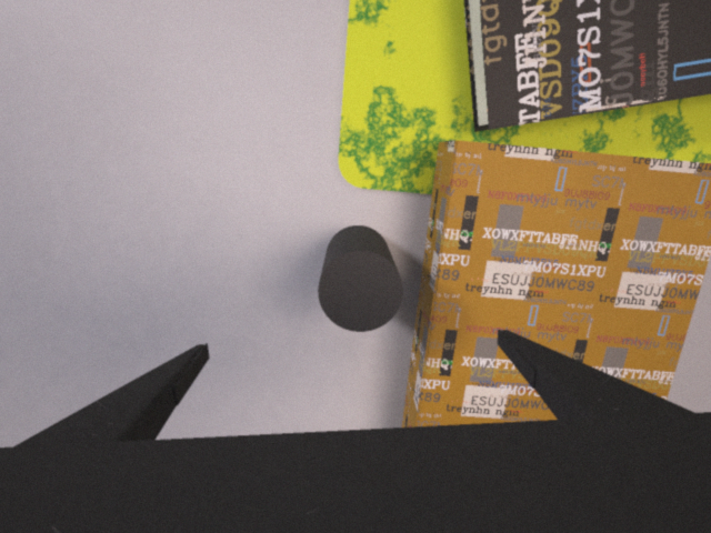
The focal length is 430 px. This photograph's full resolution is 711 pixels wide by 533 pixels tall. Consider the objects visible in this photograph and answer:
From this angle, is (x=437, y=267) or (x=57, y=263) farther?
(x=57, y=263)

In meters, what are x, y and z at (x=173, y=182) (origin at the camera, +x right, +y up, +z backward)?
(-0.089, 0.041, -0.212)

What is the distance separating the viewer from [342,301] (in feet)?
0.548

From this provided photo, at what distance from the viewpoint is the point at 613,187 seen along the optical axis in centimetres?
18.0

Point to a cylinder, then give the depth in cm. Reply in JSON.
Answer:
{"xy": [359, 280], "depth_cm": 16.5}

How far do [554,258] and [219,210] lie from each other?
15.8 cm

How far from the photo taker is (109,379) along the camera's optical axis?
239mm

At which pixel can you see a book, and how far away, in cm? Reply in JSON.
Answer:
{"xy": [552, 273], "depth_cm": 19.0}

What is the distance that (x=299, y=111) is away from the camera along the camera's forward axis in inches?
8.06

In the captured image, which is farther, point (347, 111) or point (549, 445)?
point (347, 111)

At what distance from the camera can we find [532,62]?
17.8 cm

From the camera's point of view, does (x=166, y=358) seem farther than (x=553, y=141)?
Yes

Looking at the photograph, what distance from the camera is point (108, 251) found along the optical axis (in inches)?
8.69

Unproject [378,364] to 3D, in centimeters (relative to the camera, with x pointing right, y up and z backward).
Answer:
(1.3, -5.4, -23.9)

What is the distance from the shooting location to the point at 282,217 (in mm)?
217

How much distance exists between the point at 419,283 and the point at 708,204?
128 mm

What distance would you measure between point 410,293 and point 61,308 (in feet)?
0.602

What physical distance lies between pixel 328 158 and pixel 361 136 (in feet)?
0.063

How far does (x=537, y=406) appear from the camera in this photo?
206 mm
